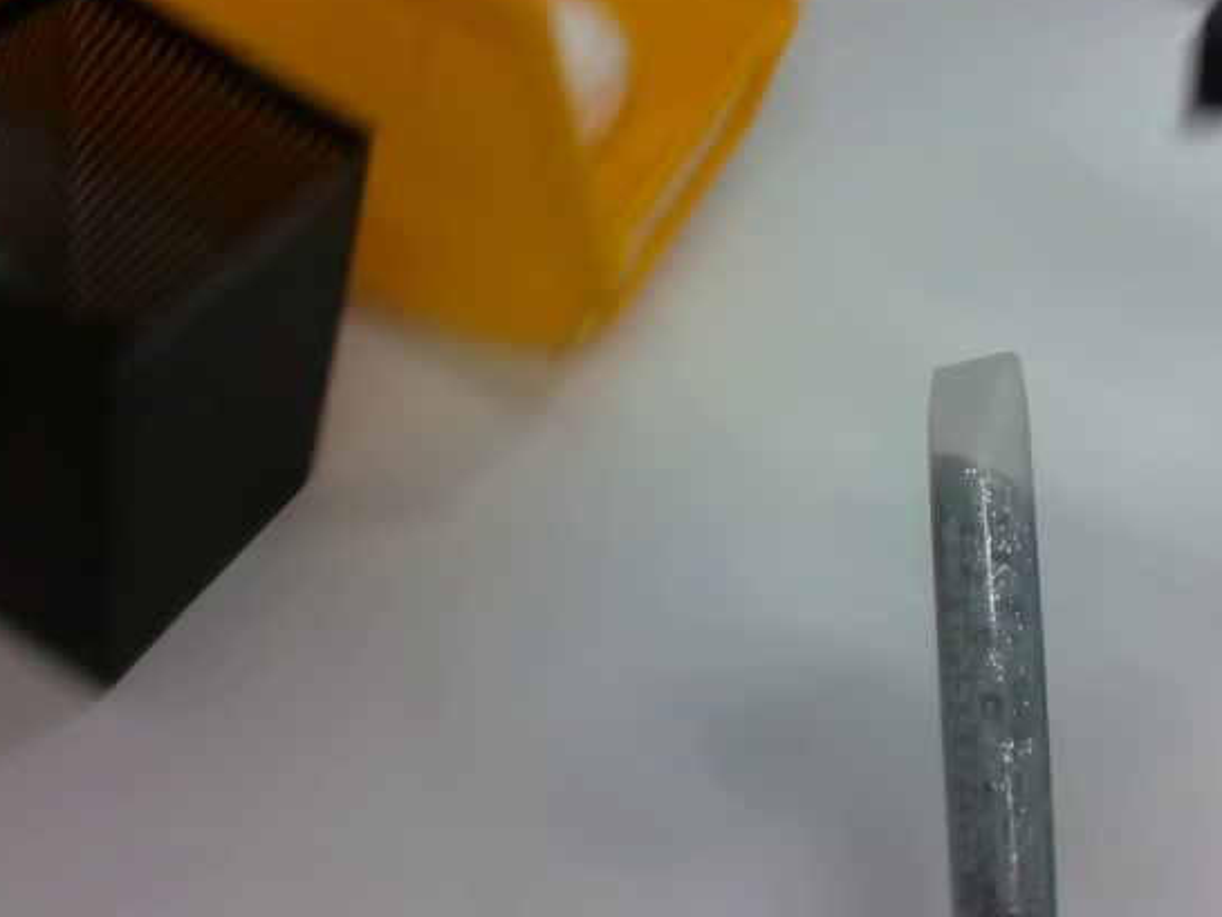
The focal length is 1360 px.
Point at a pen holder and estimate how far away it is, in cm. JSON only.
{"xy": [131, 400], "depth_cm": 22.7}
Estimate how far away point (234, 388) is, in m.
0.262
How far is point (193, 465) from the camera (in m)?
0.266
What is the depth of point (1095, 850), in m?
0.335
